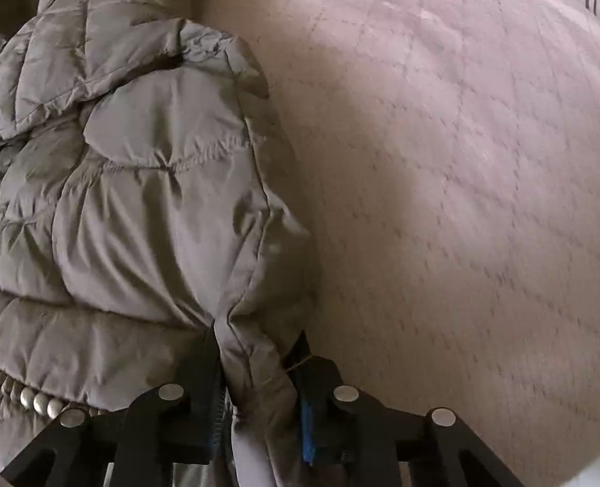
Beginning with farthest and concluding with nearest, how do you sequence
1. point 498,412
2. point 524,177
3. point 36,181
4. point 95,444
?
point 36,181 > point 524,177 > point 498,412 > point 95,444

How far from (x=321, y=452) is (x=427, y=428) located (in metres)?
0.027

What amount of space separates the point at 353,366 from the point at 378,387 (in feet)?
0.034

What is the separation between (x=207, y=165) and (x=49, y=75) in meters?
0.135

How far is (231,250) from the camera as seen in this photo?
0.101 metres

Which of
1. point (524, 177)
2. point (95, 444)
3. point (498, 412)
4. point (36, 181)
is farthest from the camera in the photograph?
point (36, 181)

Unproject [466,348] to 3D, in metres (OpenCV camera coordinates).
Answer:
(0.053, 0.032, 0.089)

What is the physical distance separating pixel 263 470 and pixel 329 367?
0.115ft

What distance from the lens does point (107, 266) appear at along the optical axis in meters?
0.113

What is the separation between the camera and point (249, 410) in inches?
3.12

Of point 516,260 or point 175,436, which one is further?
point 516,260

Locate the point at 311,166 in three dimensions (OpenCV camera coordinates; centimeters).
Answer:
(0.5, -2.9, 12.0)

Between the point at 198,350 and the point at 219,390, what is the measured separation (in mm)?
16

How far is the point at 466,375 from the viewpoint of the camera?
0.086 m

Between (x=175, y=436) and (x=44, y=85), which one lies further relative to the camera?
(x=44, y=85)

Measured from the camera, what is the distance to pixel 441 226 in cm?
10.4

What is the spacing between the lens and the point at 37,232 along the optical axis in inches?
4.78

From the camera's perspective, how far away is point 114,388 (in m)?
0.097

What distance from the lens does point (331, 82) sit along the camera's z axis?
5.33 inches

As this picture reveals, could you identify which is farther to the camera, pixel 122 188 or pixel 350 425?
pixel 122 188

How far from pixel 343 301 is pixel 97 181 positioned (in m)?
0.115

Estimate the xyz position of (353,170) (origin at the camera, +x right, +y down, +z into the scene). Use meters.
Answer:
(0.020, -0.027, 0.117)

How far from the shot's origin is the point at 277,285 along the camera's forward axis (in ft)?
0.305
